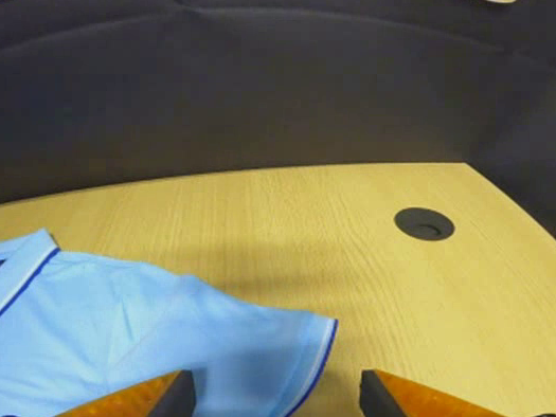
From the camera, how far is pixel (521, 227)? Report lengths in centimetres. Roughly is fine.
27 cm
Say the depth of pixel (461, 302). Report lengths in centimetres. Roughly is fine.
20 cm
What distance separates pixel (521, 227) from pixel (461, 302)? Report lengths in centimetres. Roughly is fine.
17 cm
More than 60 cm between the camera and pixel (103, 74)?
Nope
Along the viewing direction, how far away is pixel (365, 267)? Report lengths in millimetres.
234 mm
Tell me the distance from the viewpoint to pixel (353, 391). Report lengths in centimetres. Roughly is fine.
15 cm
